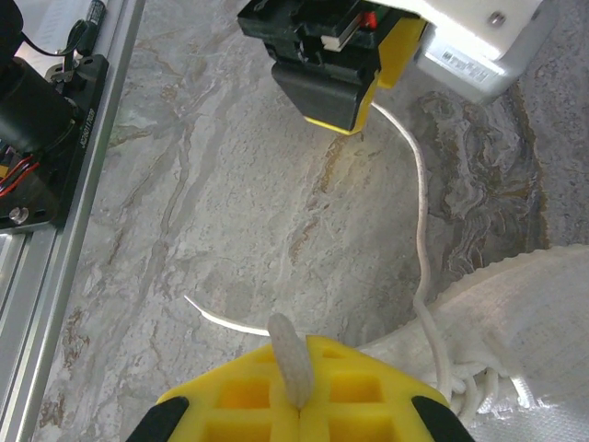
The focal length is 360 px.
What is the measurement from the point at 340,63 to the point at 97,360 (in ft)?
0.759

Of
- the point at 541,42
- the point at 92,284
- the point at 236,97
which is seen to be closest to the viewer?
the point at 541,42

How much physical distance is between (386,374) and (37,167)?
0.347m

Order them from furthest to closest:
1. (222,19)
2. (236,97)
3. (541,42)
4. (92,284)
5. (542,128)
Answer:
(222,19)
(236,97)
(92,284)
(542,128)
(541,42)

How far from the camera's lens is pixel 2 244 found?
29.5 centimetres

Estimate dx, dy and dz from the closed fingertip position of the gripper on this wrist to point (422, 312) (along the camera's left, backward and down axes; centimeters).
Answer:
(-5.9, -7.7, 0.8)

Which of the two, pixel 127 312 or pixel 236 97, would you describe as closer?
pixel 127 312

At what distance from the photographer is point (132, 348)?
0.228 m

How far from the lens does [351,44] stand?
0.574ft

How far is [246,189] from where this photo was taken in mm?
264

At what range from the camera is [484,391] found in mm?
140

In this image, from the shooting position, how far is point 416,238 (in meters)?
0.218

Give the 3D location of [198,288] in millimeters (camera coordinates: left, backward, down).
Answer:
(64, -236, 44)

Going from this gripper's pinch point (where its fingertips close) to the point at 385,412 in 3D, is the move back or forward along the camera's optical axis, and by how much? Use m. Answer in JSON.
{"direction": "back", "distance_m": 0.035}

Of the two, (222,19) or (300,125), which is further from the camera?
(222,19)

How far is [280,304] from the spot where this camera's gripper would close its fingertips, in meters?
0.127

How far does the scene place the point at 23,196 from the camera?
0.299 meters

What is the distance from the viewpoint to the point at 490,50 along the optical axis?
5.18 inches

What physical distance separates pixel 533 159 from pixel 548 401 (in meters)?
0.146

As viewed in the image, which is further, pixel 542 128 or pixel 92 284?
pixel 92 284

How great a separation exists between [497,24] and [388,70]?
0.114 meters

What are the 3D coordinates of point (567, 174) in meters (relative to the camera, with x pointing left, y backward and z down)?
(-0.164, -0.215, -0.028)

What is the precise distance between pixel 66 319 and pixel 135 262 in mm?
60

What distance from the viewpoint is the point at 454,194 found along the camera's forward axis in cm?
22.5

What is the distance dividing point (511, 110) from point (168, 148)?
260 mm

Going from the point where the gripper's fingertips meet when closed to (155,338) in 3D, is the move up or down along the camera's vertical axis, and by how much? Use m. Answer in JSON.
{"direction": "down", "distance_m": 0.039}

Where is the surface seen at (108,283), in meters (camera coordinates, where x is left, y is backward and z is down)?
(0.134, -0.255, 0.044)
